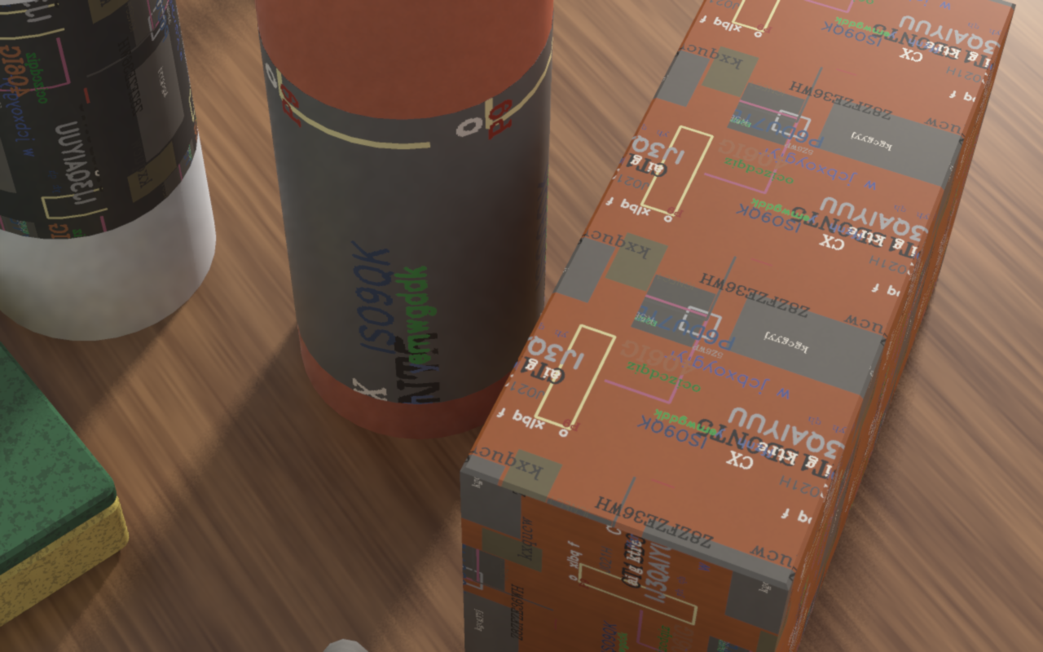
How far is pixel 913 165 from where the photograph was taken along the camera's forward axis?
0.41 metres

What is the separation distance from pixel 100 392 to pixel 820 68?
0.625ft

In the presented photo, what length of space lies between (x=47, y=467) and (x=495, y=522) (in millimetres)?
123

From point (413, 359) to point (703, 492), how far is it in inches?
4.42

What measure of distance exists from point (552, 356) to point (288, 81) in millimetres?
77

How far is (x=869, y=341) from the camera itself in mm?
387

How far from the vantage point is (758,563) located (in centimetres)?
35.8

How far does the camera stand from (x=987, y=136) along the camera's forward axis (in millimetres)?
546

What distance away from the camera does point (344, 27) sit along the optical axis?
380 mm

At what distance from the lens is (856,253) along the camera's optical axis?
40.0 centimetres

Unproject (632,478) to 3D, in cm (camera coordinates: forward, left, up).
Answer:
(36.9, -2.0, -2.8)

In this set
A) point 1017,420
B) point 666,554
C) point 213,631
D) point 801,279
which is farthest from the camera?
point 1017,420

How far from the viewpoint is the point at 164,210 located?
0.48 metres

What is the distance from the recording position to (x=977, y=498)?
0.48 meters

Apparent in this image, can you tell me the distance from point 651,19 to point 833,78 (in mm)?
151

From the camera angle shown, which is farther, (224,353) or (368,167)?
(224,353)

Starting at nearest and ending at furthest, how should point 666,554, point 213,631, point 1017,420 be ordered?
point 666,554 → point 213,631 → point 1017,420

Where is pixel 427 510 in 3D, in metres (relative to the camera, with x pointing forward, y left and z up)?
(0.476, 0.022, -0.043)

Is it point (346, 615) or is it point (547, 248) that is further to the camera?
point (547, 248)

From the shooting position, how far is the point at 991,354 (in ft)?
1.65

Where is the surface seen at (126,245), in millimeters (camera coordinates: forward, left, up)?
(480, 93, 19)

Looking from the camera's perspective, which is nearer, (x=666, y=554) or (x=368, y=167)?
(x=666, y=554)

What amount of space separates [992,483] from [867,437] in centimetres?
5.6
